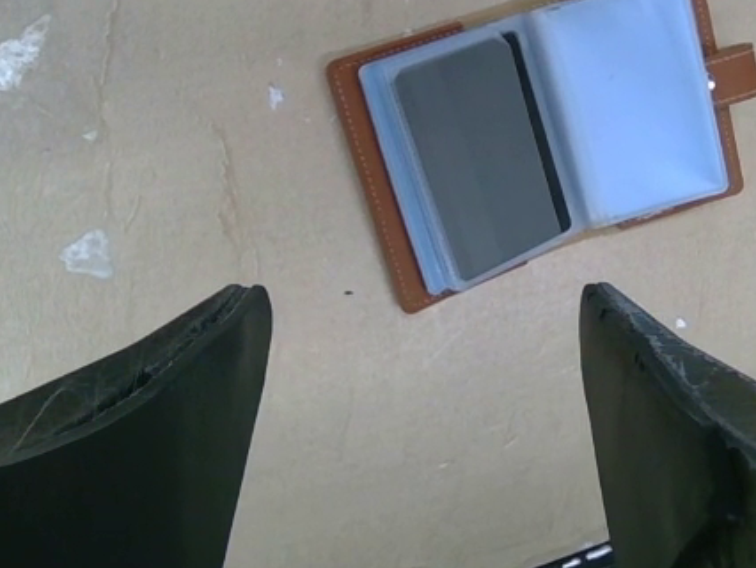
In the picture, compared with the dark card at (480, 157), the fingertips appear lower.
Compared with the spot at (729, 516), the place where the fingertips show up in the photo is higher.
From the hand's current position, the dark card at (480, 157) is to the right.
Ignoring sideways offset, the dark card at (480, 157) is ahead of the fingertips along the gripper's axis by 12 cm.
